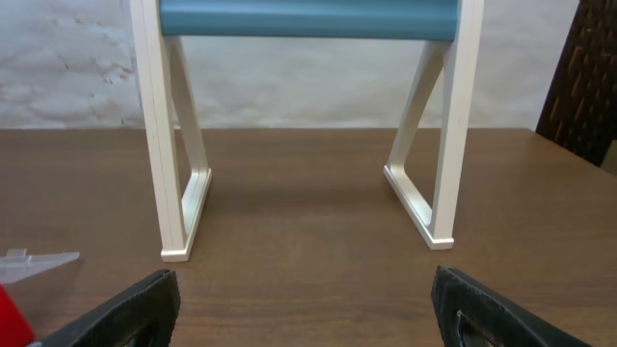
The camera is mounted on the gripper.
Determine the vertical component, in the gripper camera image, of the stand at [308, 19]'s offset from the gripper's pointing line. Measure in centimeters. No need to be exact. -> 6 up
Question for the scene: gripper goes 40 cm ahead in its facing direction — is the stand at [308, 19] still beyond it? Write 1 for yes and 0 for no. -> 0
